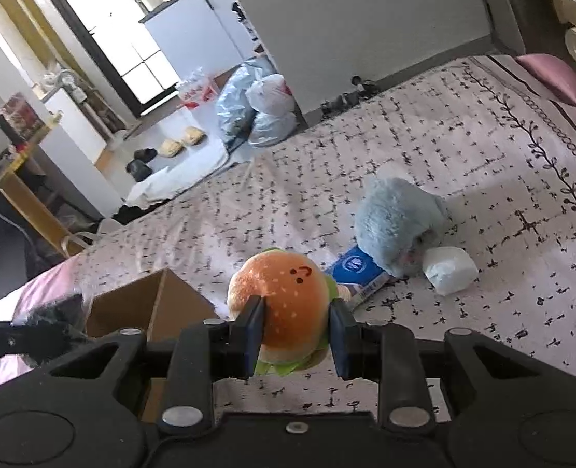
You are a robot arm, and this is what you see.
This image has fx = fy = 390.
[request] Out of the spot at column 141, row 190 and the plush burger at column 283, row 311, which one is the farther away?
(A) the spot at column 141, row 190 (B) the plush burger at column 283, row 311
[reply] A
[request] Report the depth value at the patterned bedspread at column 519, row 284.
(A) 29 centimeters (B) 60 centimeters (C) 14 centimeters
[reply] A
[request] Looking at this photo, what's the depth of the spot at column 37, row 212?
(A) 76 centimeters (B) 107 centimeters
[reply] B
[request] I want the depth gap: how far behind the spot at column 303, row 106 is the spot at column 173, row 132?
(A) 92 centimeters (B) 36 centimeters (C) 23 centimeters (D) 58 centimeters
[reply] A
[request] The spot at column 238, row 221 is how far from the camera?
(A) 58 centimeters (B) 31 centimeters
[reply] A
